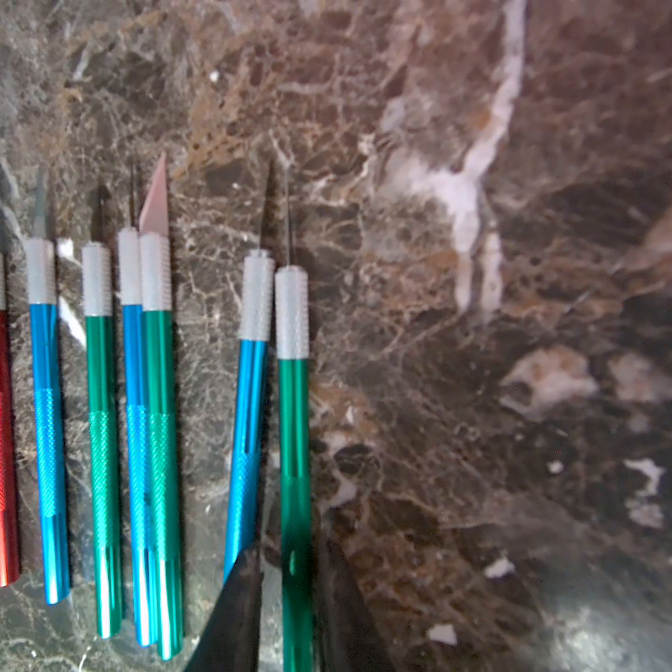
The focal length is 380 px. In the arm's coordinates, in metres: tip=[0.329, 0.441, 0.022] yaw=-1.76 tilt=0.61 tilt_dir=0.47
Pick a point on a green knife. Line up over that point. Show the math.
Green knife: at (294, 435)
Going straight down, the gripper lands at: (287, 560)
Error right in the image ≈ 0.002 m
Error up in the image ≈ 0.029 m
Image right, in the arm's axes = (cos(yaw), sin(yaw)) = (cos(-1.76), sin(-1.76)) = (-0.188, -0.982)
Image up, in the arm's axes = (-sin(yaw), cos(yaw)) = (0.982, -0.188)
Move = error right * image right + error up * image up = 0.002 * (-0.188, -0.982) + 0.029 * (0.982, -0.188) = (0.028, -0.007) m
Goal = tip + move = (0.329, 0.441) + (0.028, -0.007) = (0.357, 0.434) m
Length of the move = sqrt(0.028^2 + (-0.007)^2) = 0.029 m
Lined up before the move (within 0.02 m)? 0.029 >= 0.02, so no
